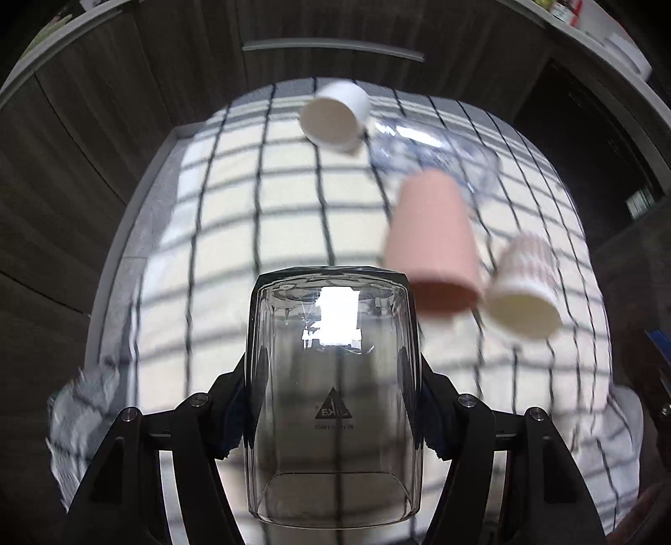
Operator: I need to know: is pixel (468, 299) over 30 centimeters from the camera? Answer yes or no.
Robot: No
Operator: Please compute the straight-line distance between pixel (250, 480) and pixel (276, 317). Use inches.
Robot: 2.4 inches
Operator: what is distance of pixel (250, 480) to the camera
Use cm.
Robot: 6.8 centimeters
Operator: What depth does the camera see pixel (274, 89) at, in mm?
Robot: 314 millimeters
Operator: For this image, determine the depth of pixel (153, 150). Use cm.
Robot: 76.1 centimeters
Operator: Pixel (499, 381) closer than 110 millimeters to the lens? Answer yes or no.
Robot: No
